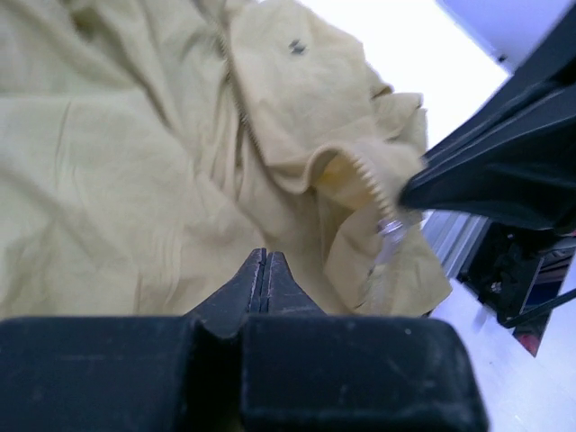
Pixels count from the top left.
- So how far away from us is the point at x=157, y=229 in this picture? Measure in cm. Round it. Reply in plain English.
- Along the camera's viewing axis, the point at x=157, y=229 is 25 cm out.
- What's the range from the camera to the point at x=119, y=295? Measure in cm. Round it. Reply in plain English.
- In this image, the depth of the point at x=119, y=295 is roughly 23 cm.
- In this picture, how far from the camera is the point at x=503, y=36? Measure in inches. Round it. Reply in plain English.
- The point at x=503, y=36 appears at a camera distance of 20 in.
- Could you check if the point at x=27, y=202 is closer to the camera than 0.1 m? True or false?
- false
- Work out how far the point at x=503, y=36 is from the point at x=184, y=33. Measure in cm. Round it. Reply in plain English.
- In the real scene, the point at x=503, y=36 and the point at x=184, y=33 are separated by 47 cm, point to point.
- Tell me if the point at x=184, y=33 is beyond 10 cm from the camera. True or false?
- true
